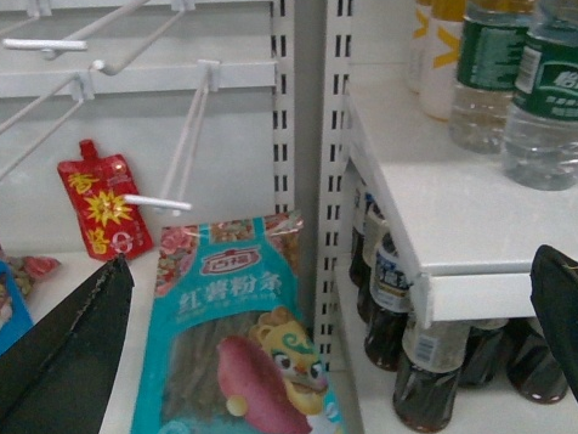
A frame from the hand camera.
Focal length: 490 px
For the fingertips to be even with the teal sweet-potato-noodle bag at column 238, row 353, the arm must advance 251 mm.
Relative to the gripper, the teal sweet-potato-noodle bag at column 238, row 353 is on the left.
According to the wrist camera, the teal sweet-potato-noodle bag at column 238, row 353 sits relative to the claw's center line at 336 mm down.
